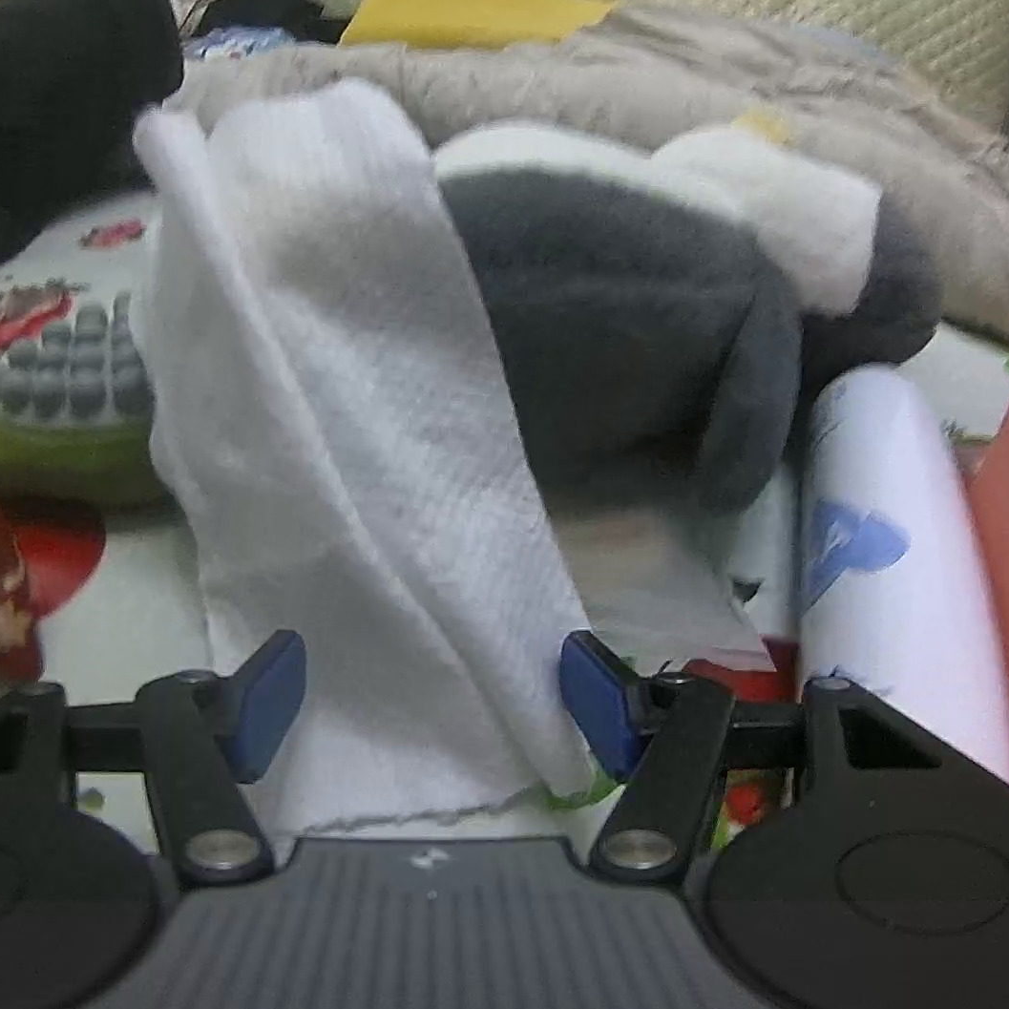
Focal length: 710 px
Work out which of the white quilted cloth at pixel (346, 419) and the grey-and-white plush penguin at pixel (662, 305) is closer to the camera.
A. the white quilted cloth B. the grey-and-white plush penguin
A. the white quilted cloth
I'm curious how wide the white quilted cloth at pixel (346, 419) is.
A. 18.3 cm B. 73.3 cm C. 36.6 cm D. 9.2 cm
D. 9.2 cm
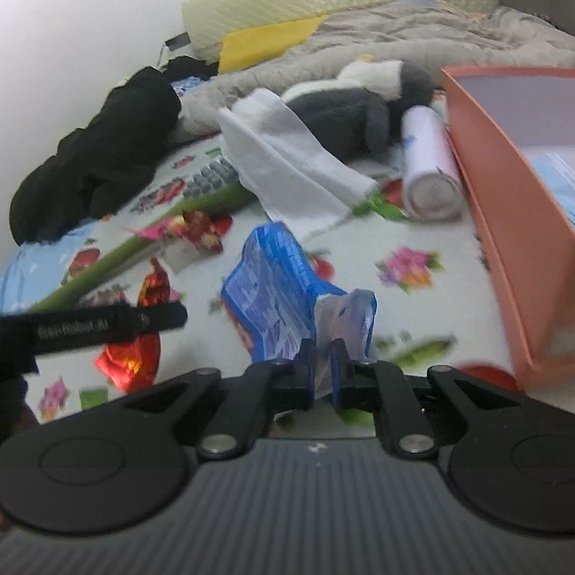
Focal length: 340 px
Work out which of the blue plastic pack at pixel (277, 285) and the white cloth at pixel (287, 162) is closer to the camera.
A. the white cloth B. the blue plastic pack
B. the blue plastic pack
I'm curious how wide the white cloth at pixel (287, 162) is.
A. 9.7 cm B. 4.7 cm
A. 9.7 cm
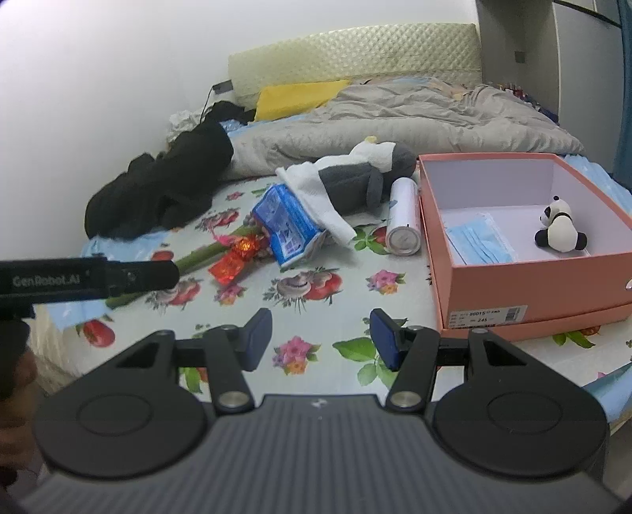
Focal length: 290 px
Work out which of the small panda plush at pixel (559, 231) and the grey-and-white plush at pixel (352, 178) is closer to the camera.
A. the small panda plush B. the grey-and-white plush
A. the small panda plush
I'm curious how wide the white spray can at pixel (403, 222) is.
A. 5.3 cm B. 11.4 cm
A. 5.3 cm
